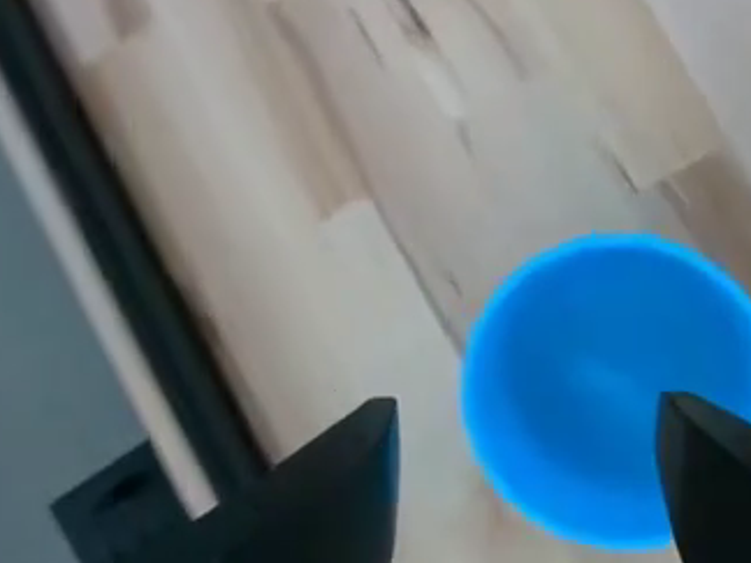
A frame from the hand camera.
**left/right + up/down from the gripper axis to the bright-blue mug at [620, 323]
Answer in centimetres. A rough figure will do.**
Move 5 centimetres right and 5 centimetres down.

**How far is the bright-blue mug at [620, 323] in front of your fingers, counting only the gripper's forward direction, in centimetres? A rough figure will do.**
Something like 17 centimetres.

